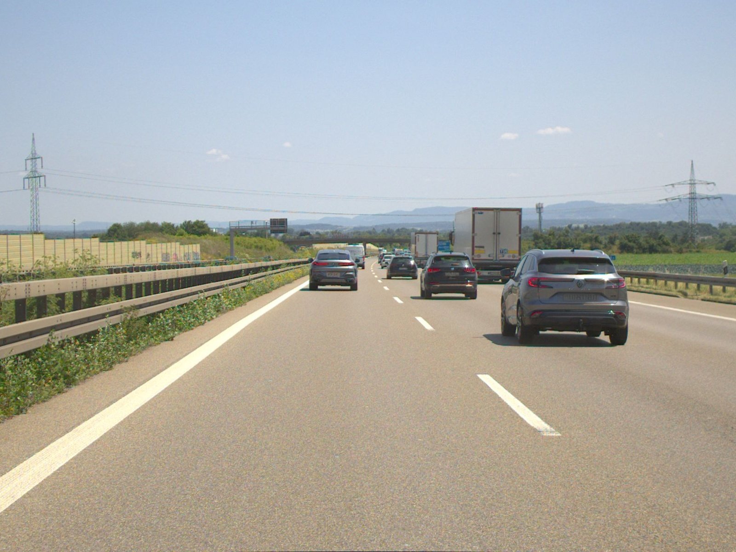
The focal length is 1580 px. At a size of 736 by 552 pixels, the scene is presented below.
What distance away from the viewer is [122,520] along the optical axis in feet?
29.0

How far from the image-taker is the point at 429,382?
18.3 metres

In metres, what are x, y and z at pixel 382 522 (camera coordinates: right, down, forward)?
(0.08, 1.38, 8.88)

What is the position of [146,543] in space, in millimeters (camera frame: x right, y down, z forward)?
(-1155, 1389, 8225)

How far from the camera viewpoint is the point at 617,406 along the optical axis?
51.2 feet

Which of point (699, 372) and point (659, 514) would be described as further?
point (699, 372)

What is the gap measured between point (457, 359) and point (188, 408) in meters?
7.52

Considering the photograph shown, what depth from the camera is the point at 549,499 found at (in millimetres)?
9720

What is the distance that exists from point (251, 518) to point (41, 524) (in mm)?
1172

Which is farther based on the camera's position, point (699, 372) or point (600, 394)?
point (699, 372)

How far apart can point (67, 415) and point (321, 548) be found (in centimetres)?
655

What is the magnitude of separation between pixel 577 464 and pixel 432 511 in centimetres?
226

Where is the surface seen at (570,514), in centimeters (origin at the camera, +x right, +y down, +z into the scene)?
(118, 138, 921)

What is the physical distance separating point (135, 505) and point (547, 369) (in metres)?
11.4

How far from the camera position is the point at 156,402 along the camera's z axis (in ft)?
51.1

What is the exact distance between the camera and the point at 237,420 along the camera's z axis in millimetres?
14091

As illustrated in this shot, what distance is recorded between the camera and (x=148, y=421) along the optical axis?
45.5ft

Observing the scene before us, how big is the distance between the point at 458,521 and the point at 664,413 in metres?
6.54

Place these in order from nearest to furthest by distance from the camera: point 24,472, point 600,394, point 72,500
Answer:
1. point 72,500
2. point 24,472
3. point 600,394

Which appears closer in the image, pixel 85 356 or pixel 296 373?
pixel 85 356

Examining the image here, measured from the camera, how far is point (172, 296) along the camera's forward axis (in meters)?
28.4

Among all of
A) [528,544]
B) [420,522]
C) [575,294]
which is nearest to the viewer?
[528,544]

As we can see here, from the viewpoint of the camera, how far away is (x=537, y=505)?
9.63 m
